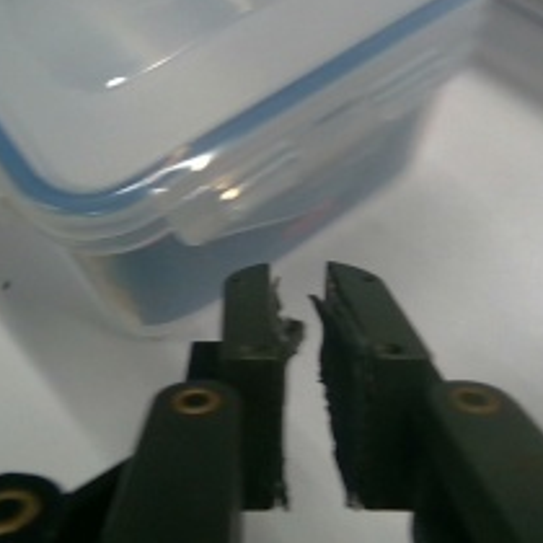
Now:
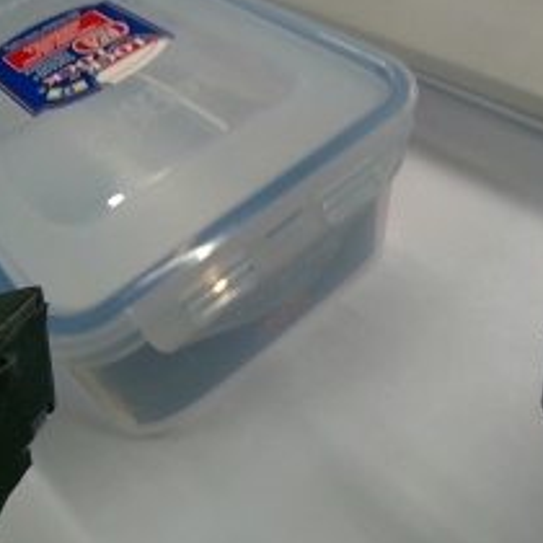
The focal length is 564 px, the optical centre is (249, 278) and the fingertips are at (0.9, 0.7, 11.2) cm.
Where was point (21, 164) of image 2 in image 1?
[31, 18]
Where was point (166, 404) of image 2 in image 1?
[176, 306]
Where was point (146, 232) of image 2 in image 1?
[176, 107]
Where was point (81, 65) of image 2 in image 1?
out of view
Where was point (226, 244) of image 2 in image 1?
[270, 128]
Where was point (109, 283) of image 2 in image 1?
[129, 162]
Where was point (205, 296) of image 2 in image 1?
[241, 186]
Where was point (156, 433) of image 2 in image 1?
[160, 335]
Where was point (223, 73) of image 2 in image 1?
out of view
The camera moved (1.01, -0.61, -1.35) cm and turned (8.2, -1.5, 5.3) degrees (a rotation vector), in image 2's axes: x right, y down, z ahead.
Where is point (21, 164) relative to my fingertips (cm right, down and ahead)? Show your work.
Same point in image 1: (31, 18)
Lens distortion: small
Corrected for the turn = (31, 18) rotated by (-8.2, 1.5, -5.3) degrees = (40, 131)
Parallax in y = 131 − 164 = -33 px
Pixels from centre = 131 − 278 = -147 px
Depth = (focal length × move down − pixels from centre × move ahead) / parallax = (564 × (-0.61) − (-147) × (-1.35)) / (-33) = (-344.04 − 198.45) / (-33) = -542.49 / (-33) = 16.4 cm
Right of the camera = (x − centre x) × depth / focal length = (21 − 249) × 16.4 / 564 = -6.6 cm
Down from the camera = (y − centre y) × depth / focal length = (164 − 278) × 16.4 / 564 = -3.3 cm
Offset = (right, down, depth) − fingertips = (-6.6, -3.3, 16.4) − (0.9, 0.7, 11.2) = (-7.5, -4.0, 5.2) cm
Between the fingers? no
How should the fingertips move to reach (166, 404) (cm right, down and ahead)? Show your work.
Same point in image 1: (176, 306)
Lens distortion: small
Corrected for the turn = (176, 306) rotated by (-8.2, 1.5, -5.3) degrees = (196, 394)
Parallax in x = 196 − 166 = 30 px
Pixels from centre = 196 − 249 = -53 px
Depth = (focal length × move right − pixels from centre × move ahead) / parallax = (564 × 1.01 − (-53) × (-1.35)) / 30 = (569.64 − 71.55) / 30 = 498.09 / 30 = 16.6 cm
Right of the camera = (x − centre x) × depth / focal length = (166 − 249) × 16.6 / 564 = -2.4 cm
Down from the camera = (y − centre y) × depth / focal length = (404 − 278) × 16.6 / 564 = 3.7 cm
Offset = (right, down, depth) − fingertips = (-2.4, 3.7, 16.6) − (0.9, 0.7, 11.2) = (-3.3, 3.0, 5.4) cm
Between the fingers? no
